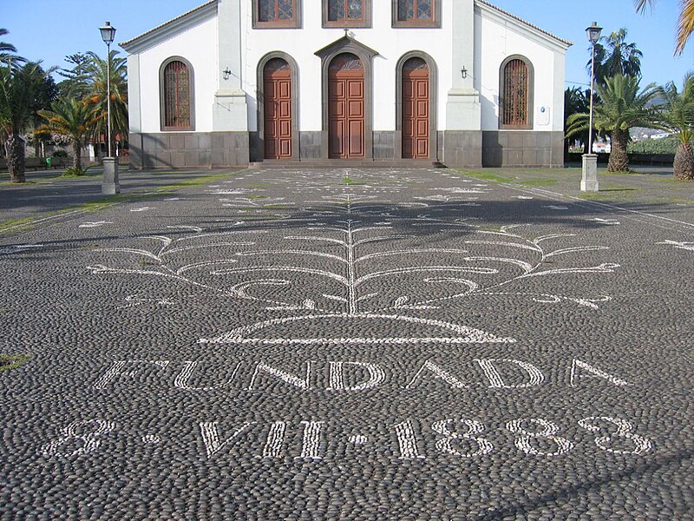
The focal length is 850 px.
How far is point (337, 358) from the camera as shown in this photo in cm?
509

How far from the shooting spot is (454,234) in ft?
37.0

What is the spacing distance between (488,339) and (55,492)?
3.13 meters

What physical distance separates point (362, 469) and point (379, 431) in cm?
43

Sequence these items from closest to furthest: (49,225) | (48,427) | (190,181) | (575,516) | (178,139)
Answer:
(575,516)
(48,427)
(49,225)
(190,181)
(178,139)

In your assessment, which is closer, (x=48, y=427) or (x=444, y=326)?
(x=48, y=427)

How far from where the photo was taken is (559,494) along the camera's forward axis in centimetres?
317

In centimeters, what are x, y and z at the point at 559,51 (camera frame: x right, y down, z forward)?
(1003, -987, 4034)

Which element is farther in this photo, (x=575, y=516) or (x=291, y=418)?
(x=291, y=418)

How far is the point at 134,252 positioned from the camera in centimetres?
956

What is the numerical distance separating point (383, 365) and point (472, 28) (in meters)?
37.7

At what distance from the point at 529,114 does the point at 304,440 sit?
38784 mm

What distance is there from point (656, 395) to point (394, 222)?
842 cm

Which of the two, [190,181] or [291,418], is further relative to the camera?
[190,181]

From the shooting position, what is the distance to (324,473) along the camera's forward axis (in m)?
3.39

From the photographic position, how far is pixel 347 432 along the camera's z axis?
3.84m

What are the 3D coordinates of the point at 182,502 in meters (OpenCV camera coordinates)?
(-0.60, 0.88, 3.12)

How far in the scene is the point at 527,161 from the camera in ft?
134

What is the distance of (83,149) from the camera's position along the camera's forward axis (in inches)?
2879

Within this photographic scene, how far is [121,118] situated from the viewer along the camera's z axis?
202 ft

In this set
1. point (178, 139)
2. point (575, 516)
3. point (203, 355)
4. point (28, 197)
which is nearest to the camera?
point (575, 516)

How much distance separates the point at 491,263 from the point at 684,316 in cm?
269

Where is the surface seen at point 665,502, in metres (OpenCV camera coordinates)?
(1.16, 0.88, 3.10)
